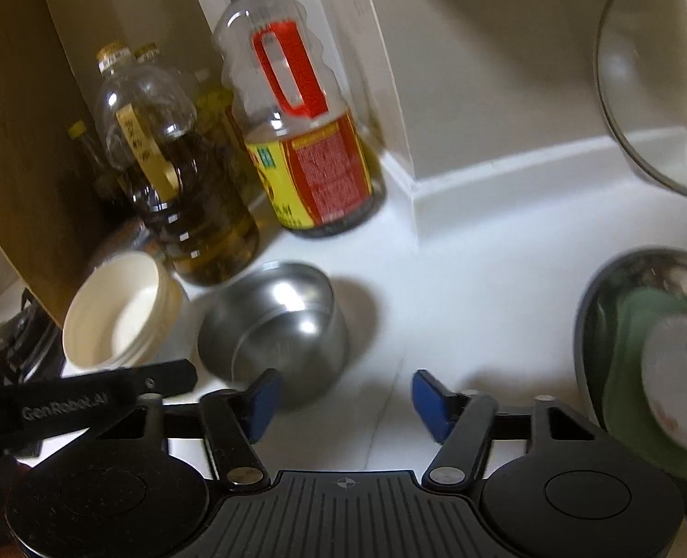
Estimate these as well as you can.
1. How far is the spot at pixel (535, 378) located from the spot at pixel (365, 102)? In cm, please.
31.8
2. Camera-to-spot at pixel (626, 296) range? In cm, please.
18.5
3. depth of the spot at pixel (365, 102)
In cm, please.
34.7
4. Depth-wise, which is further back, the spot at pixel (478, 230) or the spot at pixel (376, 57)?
spot at pixel (478, 230)
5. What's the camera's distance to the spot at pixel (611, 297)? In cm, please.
18.4
